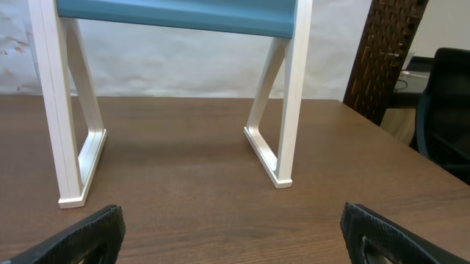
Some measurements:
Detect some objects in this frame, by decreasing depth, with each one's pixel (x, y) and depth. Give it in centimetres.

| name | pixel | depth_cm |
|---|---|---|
| black office chair | [443, 122] | 74.0 |
| brown woven divider | [391, 27] | 73.1 |

